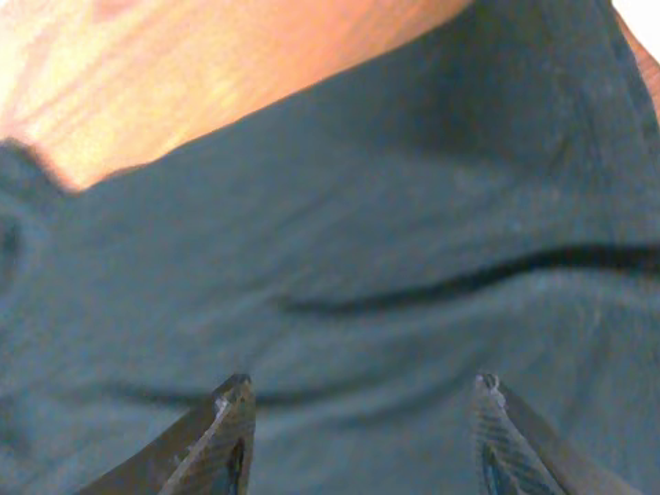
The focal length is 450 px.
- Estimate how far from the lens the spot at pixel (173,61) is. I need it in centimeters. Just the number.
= 31.6
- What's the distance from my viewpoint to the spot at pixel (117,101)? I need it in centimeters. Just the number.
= 33.7
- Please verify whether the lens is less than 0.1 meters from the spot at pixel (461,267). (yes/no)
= no
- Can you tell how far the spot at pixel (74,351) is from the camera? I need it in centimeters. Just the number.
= 34.5
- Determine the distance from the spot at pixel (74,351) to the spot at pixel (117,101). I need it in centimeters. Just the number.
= 18.8
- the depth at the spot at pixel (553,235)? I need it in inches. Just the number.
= 8.5
